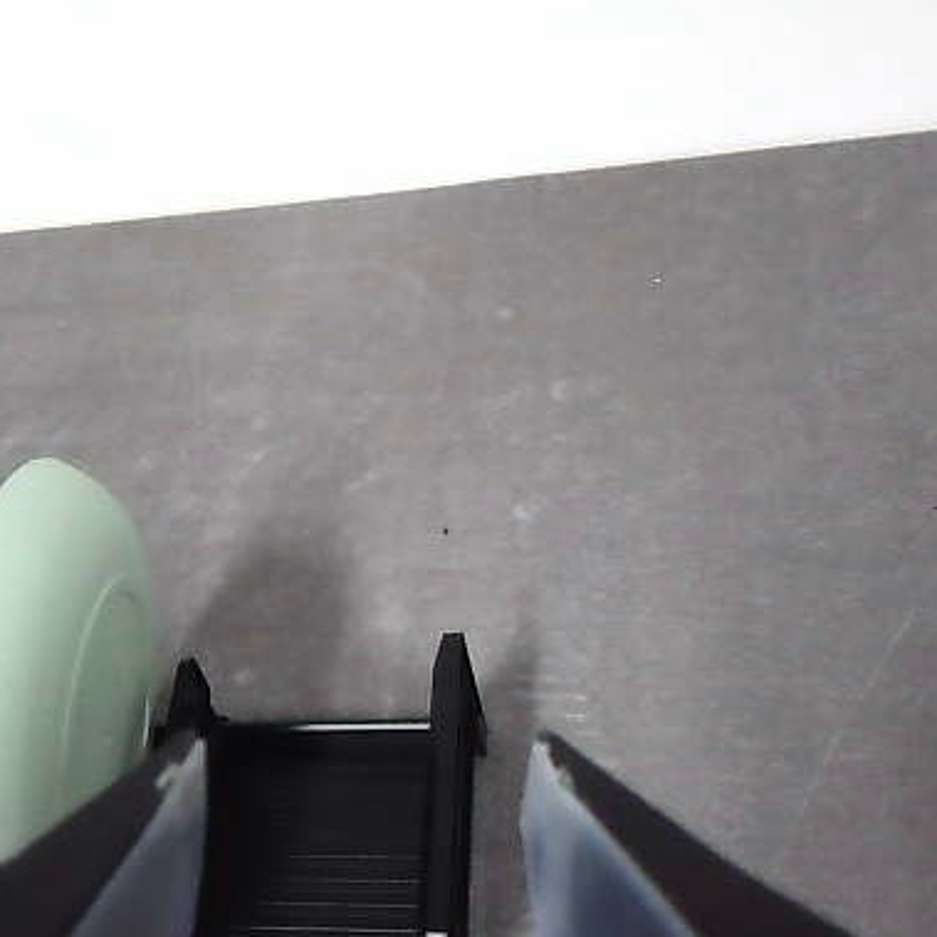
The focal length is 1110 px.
- side offset from the gripper to the green plate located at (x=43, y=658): left 10.0 centimetres
- the green plate approach depth from fingertips: 20.2 centimetres
